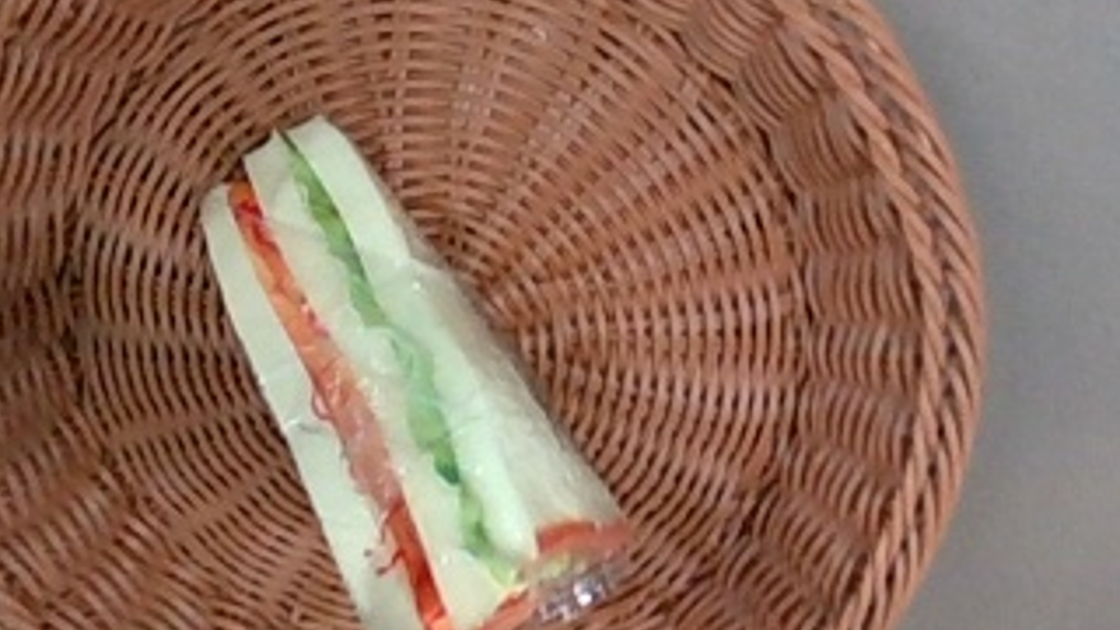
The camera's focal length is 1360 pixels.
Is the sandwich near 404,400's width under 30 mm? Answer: No.
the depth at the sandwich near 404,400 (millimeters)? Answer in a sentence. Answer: From the viewpoint of this photo, the sandwich near 404,400 is 320 mm away.
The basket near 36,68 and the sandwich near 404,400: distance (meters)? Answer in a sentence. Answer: The distance separating the basket near 36,68 and the sandwich near 404,400 is roughly 0.136 m.
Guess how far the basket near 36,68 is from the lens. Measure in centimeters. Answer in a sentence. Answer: The distance between the lens and the basket near 36,68 is 35.5 cm.
